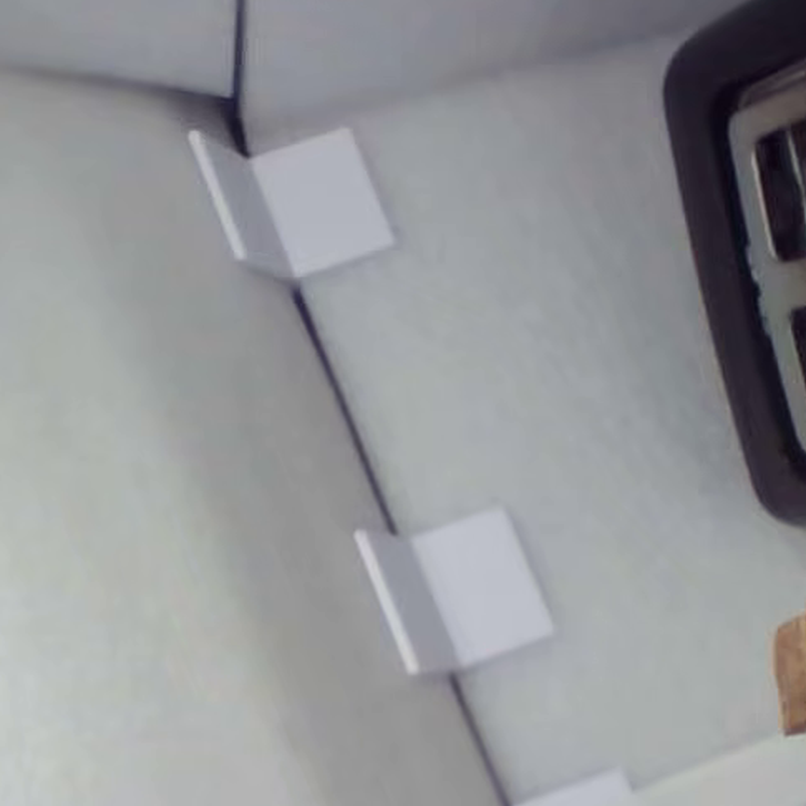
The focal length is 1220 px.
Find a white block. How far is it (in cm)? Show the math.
Position in the image: (456, 586)
Edges: (434, 529), (485, 660)
Size in the image = sqrt((485 - 434)^2 + (660 - 529)^2) = 141 px
True size ≈ 7.4 cm
Distance from the camera = focal length * true size / size in the image = 1220 * 7.4 / 141 = 64.0 cm
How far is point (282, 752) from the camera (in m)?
0.50
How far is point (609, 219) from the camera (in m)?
0.70
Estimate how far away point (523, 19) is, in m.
0.68
